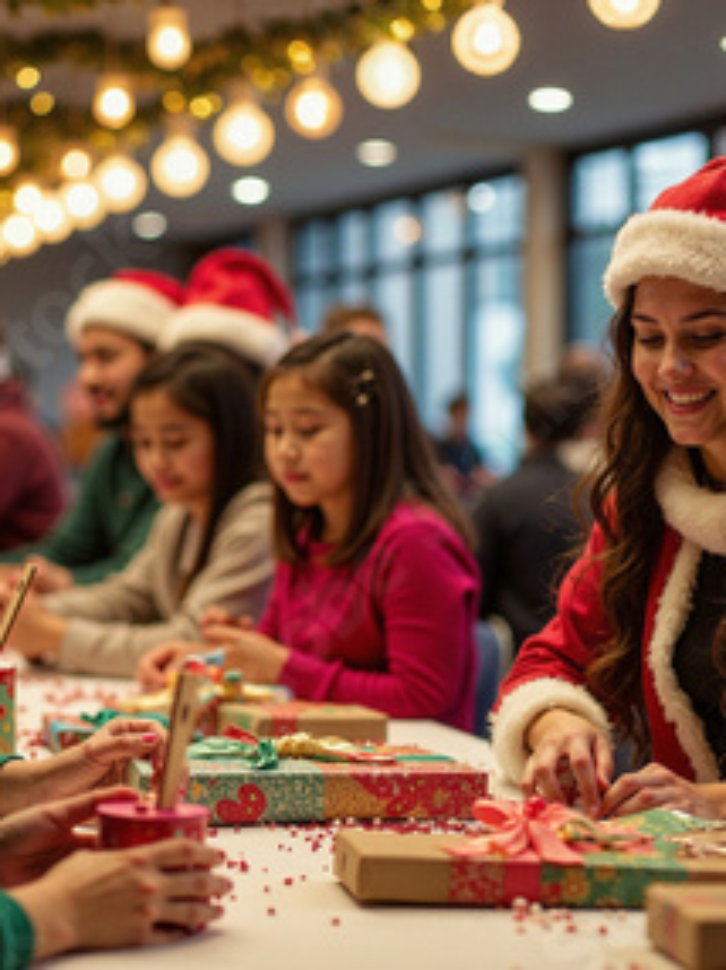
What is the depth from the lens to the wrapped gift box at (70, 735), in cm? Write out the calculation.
Edge pixels: (43, 729), (98, 729)
True size across the view ≈ 8.2 cm
Size in pixels = 98 - 43 = 55 px
Focal length ≈ 1630 px
Distance from the camera = focal length × true size / size in pixels = 1630 × 8.2 / 55 = 243.0 cm
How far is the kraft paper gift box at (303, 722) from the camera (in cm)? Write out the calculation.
Edge pixels: (216, 717), (388, 724)
True size across the view ≈ 26.0 cm
Size in pixels = √((388 - 216)² + (724 - 717)²) = 172 px
Distance from the camera = focal length × true size / size in pixels = 1630 × 26.0 / 172 = 246.4 cm
